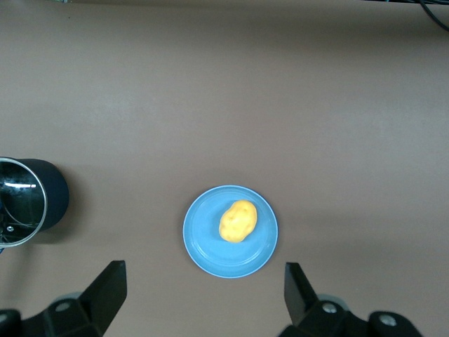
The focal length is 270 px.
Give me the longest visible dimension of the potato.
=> Approx. 9.2 cm.
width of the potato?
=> Approx. 6.5 cm.
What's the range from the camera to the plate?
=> Approx. 58.9 cm.
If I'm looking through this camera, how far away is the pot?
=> Approx. 53.0 cm.
